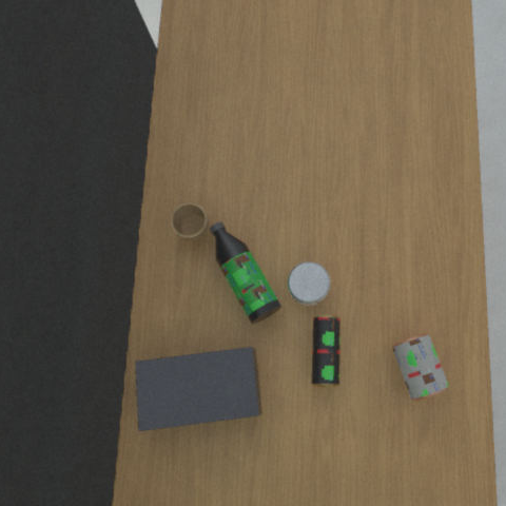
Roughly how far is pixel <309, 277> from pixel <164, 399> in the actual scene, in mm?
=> 351
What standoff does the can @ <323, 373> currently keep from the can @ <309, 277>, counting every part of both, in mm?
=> 25
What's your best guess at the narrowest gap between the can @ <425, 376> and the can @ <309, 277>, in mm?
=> 161
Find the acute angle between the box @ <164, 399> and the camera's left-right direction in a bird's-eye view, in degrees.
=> 6
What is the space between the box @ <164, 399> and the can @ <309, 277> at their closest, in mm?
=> 123
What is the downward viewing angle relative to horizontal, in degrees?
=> 75
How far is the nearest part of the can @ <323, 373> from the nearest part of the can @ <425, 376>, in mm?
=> 100
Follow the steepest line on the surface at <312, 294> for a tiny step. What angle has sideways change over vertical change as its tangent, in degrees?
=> 89
